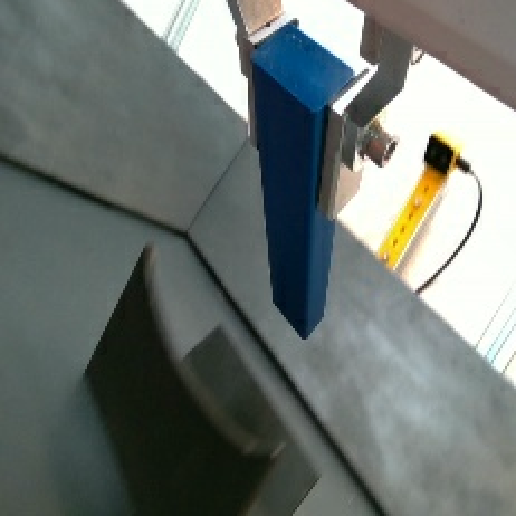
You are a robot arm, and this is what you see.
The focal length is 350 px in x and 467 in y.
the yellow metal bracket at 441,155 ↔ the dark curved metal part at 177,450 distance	48.2 cm
